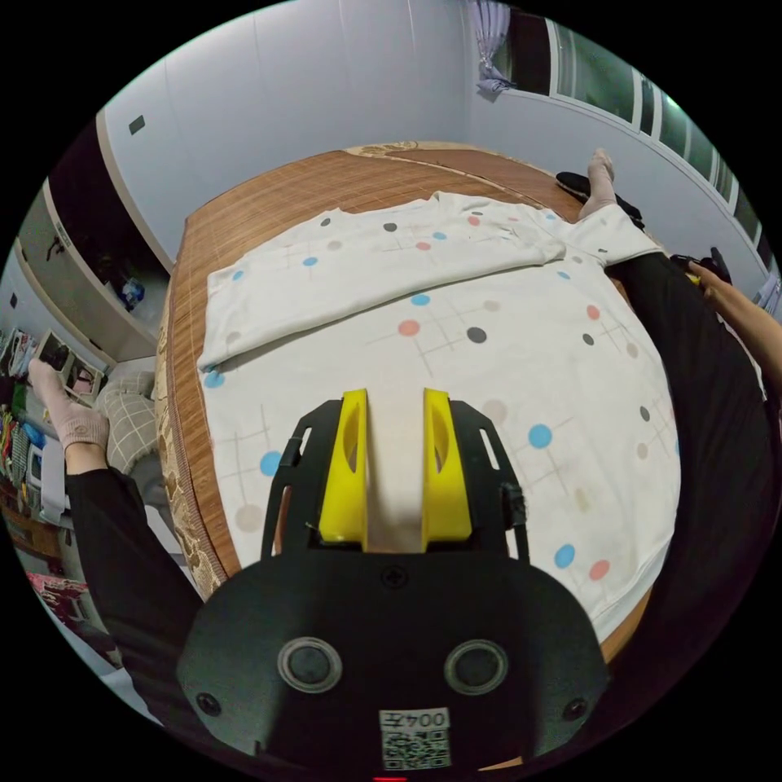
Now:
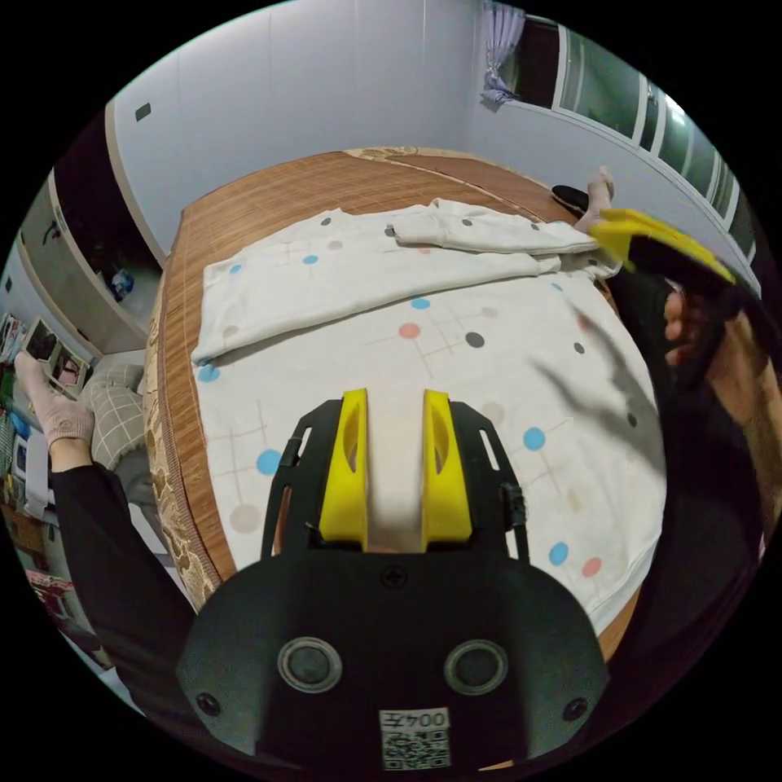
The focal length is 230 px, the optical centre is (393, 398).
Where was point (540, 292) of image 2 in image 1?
[545, 281]
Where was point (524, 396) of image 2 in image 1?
[529, 391]
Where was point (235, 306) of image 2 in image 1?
[237, 312]
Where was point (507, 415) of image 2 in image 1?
[511, 412]
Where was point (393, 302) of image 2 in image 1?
[393, 300]
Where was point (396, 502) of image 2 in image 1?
[396, 502]
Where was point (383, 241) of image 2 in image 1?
[382, 239]
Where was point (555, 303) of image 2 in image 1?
[562, 293]
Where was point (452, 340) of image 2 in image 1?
[453, 336]
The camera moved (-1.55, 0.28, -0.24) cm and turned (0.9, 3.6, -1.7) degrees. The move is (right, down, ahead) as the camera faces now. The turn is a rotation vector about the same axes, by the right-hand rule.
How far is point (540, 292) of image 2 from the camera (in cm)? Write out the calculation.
Same point in image 1: (545, 281)
Lens distortion: too large to triangulate
Estimated depth ≈ 33.8 cm
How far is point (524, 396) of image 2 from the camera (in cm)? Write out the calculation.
Same point in image 1: (529, 391)
Lens distortion: too large to triangulate
Estimated depth ≈ 24.8 cm
